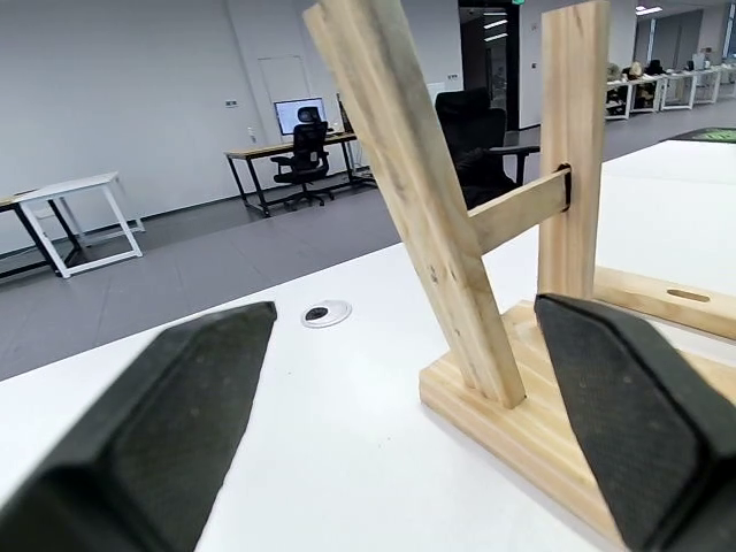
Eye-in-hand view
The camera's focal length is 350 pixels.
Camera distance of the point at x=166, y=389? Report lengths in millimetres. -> 56 mm
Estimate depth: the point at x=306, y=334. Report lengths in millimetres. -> 386 mm
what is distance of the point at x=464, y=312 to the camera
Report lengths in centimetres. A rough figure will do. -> 20 cm
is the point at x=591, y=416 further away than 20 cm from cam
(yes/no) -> no
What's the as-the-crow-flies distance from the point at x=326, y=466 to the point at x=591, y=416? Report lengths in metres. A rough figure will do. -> 0.20 m
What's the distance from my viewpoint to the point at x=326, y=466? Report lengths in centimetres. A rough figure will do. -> 24 cm
